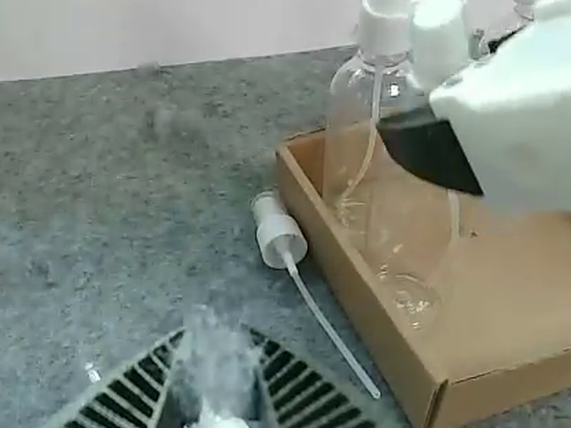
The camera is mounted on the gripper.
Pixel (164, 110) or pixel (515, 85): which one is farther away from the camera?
pixel (164, 110)
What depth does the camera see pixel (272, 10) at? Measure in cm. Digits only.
44.6
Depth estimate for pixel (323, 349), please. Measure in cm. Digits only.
28.0
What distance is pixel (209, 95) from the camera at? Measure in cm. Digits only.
42.9
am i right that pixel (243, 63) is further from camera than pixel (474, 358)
Yes.
